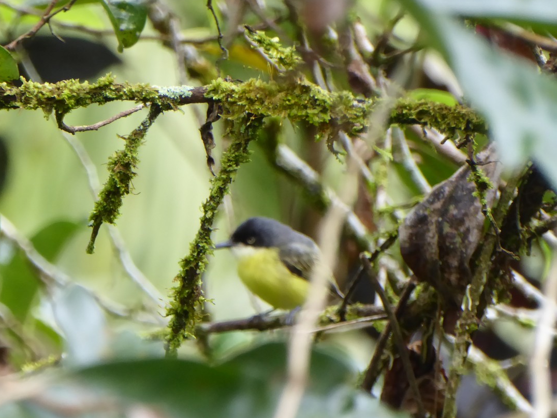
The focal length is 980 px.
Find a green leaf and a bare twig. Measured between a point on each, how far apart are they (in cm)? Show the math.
Green leaf: pixel (25, 273), depth ≈ 59.0 cm
Bare twig: pixel (115, 232), depth ≈ 60.2 cm
Offset in the image plane ≈ 5.8 cm
Depth offset = 60.2 − 59.0 = 1.2 cm
Distance = √(offset in the image plane² + depth offset²) = √(5.8² + 1.2²) = 5.9 cm
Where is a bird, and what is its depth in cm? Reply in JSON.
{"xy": [274, 261], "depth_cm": 70.1}
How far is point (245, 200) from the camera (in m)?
0.75
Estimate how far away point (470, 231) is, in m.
0.41
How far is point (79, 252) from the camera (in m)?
0.84
